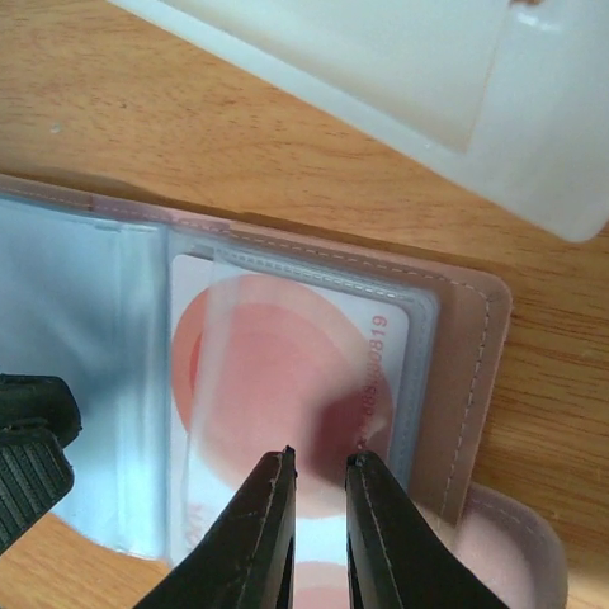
1. Were the photo reflected across its horizontal midline, where would the card holder at x=74, y=282 end up, left or right?
left
2. Which half of the photo, right or left, would you crop off to get rid of the part of the card holder at x=74, y=282?
left
